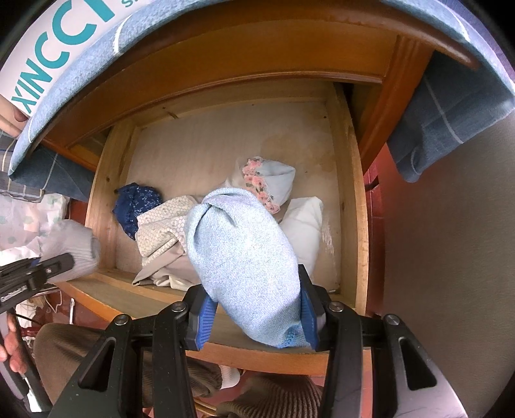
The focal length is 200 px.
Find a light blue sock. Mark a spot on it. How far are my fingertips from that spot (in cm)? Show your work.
Where the fingertips would meet: at (259, 271), depth ≈ 12.9 cm
Light blue sock: at (244, 260), depth ≈ 8.8 cm
Forward = object depth - fingertip depth = 8.8 - 12.9 = -4.1 cm
Right of the fingertips ≈ -0.7 cm
Down from the fingertips ≈ -1.7 cm
Total distance = √(forward² + right² + down²) = √((-4.1)² + (-0.7)² + (-1.7)²) = 4.5 cm
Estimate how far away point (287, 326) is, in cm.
9.2
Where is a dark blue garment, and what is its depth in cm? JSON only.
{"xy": [136, 199], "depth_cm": 26.2}
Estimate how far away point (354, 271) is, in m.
0.161
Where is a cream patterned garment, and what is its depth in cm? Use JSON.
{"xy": [161, 227], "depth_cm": 21.4}
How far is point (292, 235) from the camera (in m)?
0.175
